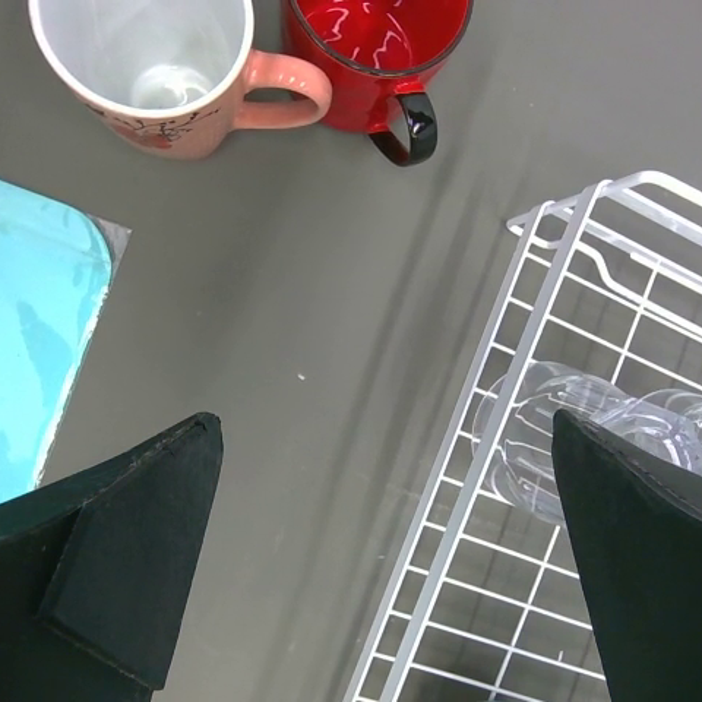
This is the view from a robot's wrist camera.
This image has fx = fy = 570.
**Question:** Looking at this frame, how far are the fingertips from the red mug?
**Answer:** 0.264 meters.

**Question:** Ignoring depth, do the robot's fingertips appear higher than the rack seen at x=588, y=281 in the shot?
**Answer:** No.

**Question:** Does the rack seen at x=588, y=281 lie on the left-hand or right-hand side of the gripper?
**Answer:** Right.

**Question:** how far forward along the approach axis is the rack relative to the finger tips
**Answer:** 0.194 meters.

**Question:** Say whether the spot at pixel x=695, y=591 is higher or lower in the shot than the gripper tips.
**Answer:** Lower.

